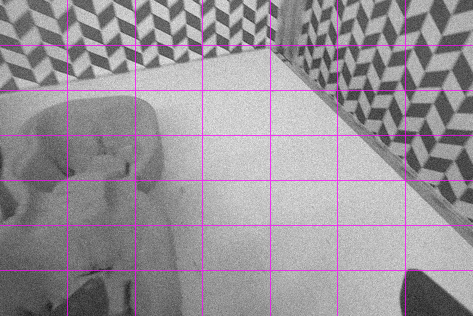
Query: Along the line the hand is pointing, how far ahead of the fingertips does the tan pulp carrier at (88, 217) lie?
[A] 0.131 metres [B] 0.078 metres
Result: B
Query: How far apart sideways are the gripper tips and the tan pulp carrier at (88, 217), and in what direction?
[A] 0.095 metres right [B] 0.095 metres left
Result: B
